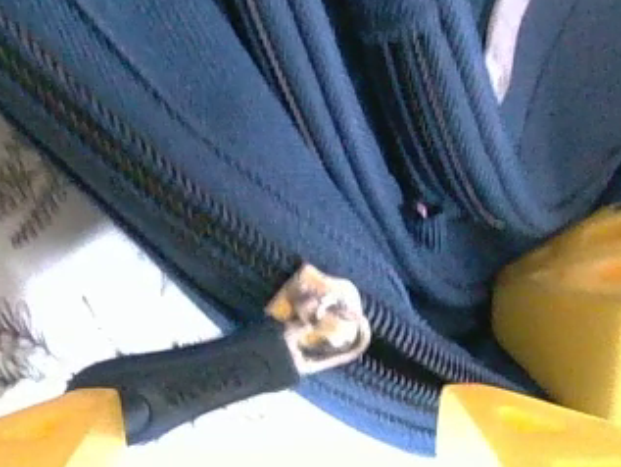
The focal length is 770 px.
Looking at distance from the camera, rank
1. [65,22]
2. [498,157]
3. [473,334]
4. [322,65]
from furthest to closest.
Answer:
1. [473,334]
2. [498,157]
3. [322,65]
4. [65,22]

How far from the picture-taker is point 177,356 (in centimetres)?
9.6

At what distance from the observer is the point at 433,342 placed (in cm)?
11.7

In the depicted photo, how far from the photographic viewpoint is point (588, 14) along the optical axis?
17.4 cm

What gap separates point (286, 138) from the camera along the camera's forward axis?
0.10 metres

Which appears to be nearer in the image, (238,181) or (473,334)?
(238,181)

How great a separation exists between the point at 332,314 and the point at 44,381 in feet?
0.14

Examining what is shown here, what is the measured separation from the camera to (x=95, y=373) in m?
0.09

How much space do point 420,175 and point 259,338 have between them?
0.146 ft

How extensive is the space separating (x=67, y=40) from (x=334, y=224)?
0.04 m

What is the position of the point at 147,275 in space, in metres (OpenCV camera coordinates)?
(-0.026, 0.007, 0.124)

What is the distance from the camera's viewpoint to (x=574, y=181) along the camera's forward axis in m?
0.17

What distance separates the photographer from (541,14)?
15.6 centimetres

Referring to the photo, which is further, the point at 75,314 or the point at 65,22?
the point at 75,314

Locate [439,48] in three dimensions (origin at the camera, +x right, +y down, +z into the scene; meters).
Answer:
(0.018, -0.026, 0.106)

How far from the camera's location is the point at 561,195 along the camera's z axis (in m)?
0.17

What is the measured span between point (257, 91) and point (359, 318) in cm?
3.2

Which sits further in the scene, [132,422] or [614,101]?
[614,101]

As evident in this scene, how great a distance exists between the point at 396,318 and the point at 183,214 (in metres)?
0.04

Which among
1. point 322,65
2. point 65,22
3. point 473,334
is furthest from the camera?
point 473,334

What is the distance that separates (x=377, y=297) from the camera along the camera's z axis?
107mm

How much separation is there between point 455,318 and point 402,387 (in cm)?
5.1

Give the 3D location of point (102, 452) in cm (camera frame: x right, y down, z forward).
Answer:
(-2.3, 2.4, 8.5)
